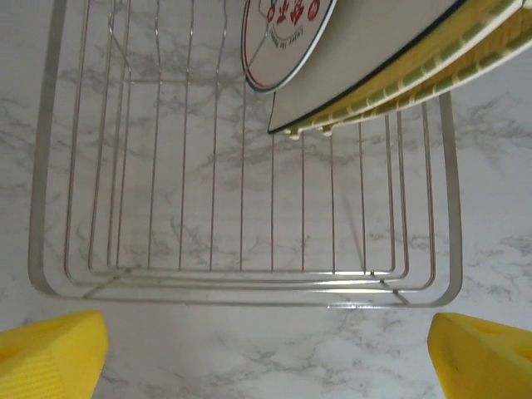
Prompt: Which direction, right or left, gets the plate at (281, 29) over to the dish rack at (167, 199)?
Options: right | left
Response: left

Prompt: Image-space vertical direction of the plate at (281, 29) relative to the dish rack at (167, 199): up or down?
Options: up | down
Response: up

